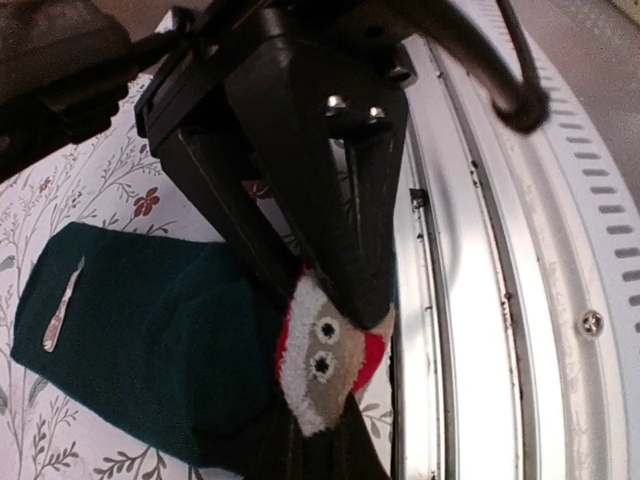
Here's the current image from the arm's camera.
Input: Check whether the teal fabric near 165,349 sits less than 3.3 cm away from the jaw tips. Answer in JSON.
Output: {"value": false}
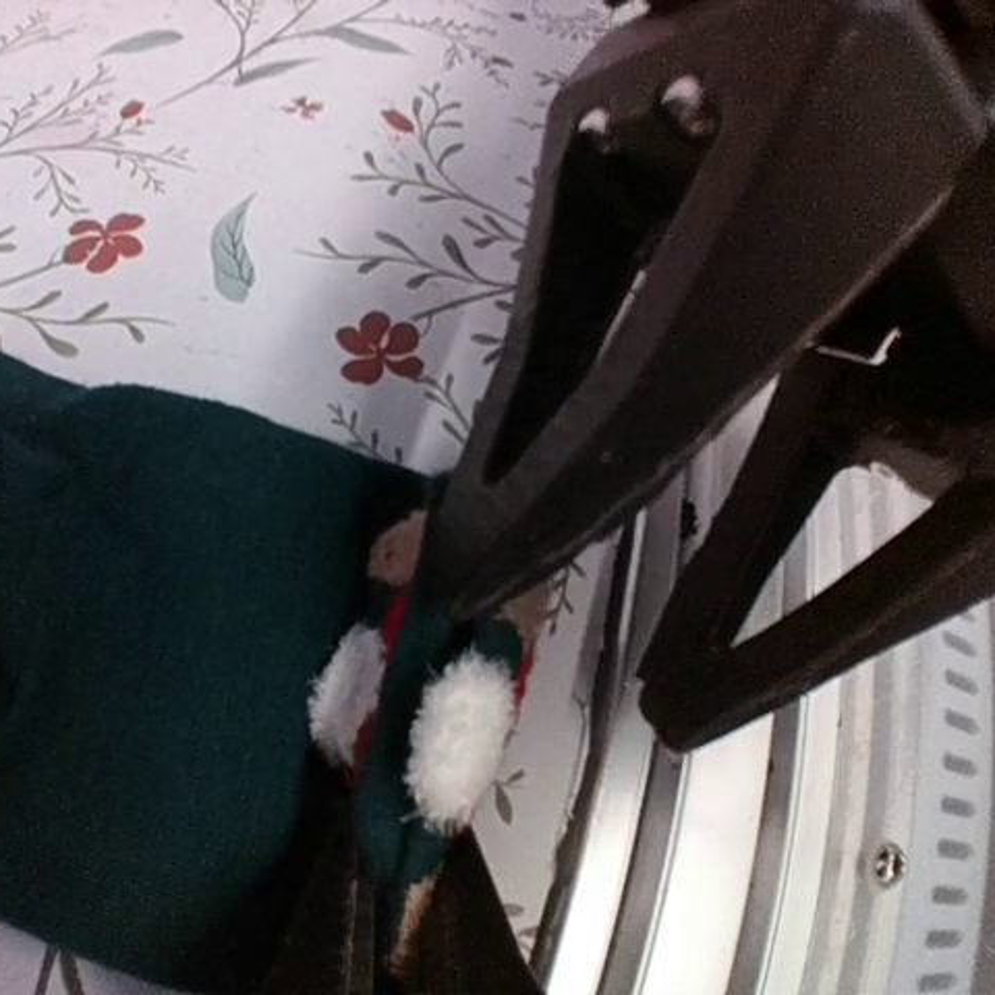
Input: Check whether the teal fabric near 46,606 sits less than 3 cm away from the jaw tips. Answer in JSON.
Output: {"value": false}
